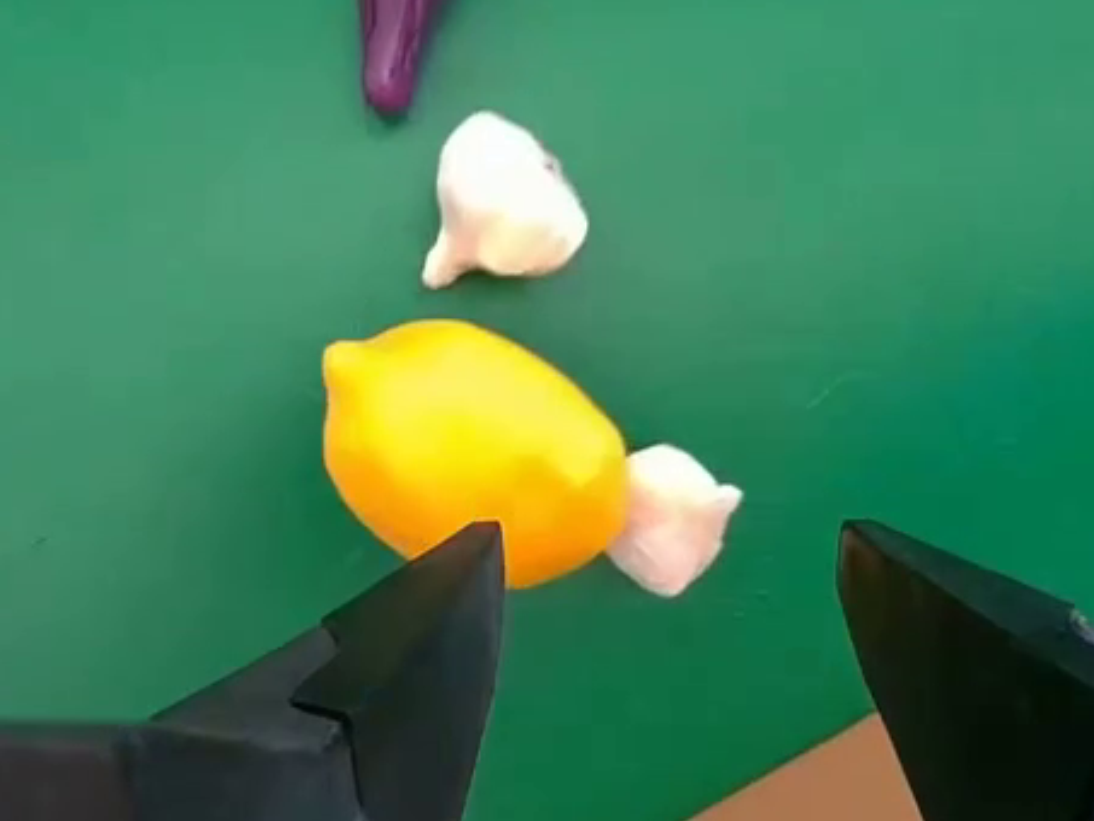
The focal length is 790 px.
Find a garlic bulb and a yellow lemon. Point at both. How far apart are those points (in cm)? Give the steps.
Garlic bulb: pixel (670, 515), depth ≈ 18.5 cm
Yellow lemon: pixel (472, 450), depth ≈ 15.1 cm
Gap across the image ≈ 4.4 cm
Depth gap = 18.5 - 15.1 = 3.4 cm
Distance = sqrt(gap across the image^2 + depth gap^2) = sqrt(4.4^2 + 3.4^2) = 5.6 cm
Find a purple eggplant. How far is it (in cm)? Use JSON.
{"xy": [394, 47], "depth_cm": 16.9}
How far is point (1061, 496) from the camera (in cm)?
23.8
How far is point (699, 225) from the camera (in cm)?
20.2
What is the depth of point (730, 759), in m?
0.220
